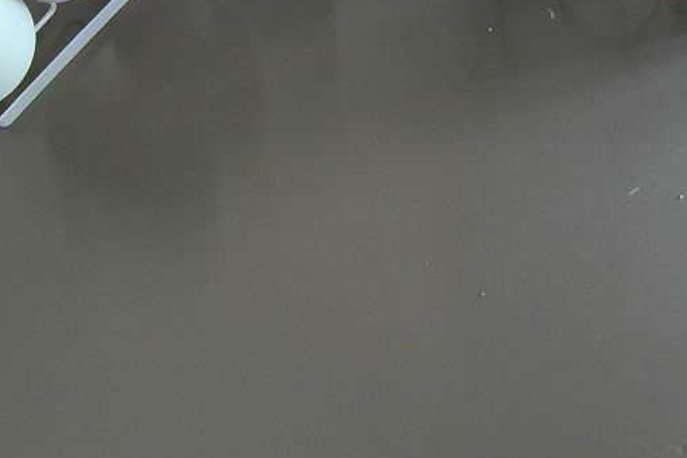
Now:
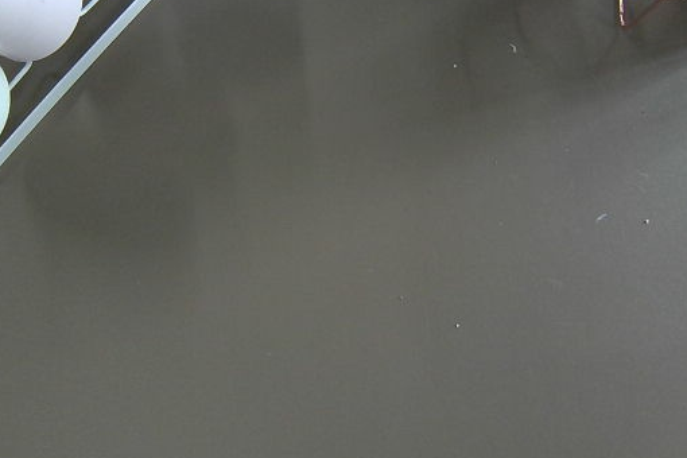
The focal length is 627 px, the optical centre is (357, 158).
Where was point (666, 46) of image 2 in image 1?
out of view
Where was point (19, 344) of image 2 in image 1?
[36, 293]
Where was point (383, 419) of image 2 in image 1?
[402, 385]
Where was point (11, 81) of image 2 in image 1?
[36, 23]
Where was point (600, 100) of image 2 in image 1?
[638, 70]
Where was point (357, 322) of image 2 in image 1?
[379, 286]
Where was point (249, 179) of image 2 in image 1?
[274, 137]
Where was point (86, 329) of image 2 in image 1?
[104, 281]
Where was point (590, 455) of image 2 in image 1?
[611, 431]
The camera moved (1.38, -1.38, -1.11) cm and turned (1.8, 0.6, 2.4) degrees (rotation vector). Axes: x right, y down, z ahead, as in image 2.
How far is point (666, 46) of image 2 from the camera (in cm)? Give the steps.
Match in image 1: out of view, so can't triangulate
Estimated depth ~ 47.0 cm
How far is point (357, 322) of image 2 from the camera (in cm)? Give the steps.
Match in image 1: (379, 286)
Lens distortion: small
Without the rotation = (379, 286) rotated by (-1.8, -0.6, -2.4) degrees = (378, 306)
Disparity in x = 378 - 357 = 21 px
Pixels from centre = 378 - 357 = 21 px
Depth = (focal length * move right - pixels from centre * move ahead) / disparity = (627 * 1.38 - 21 * (-1.11)) / 21 = (865.26 - (-23.31)) / 21 = 888.57 / 21 = 42.3 cm
